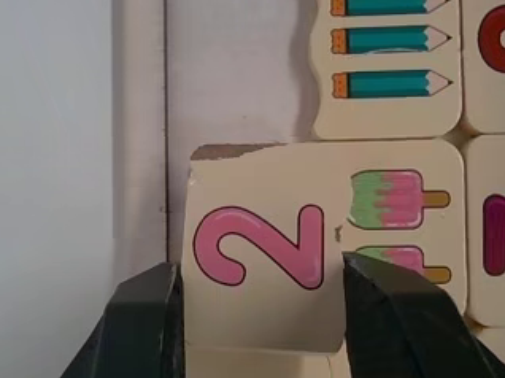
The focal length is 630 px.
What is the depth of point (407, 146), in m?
0.119
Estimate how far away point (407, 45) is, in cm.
11.9
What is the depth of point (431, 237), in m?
0.119
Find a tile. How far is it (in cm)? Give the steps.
Position in the image: (385, 45)
Endpoints: (310, 46), (459, 42)
Size in pixels = sqrt((459 - 310)**2 + (46 - 42)**2) = 149 px
True size ~ 2.8 cm
Depth = focal length * true size / size in pixels = 630 * 2.8 / 149 = 11.8 cm
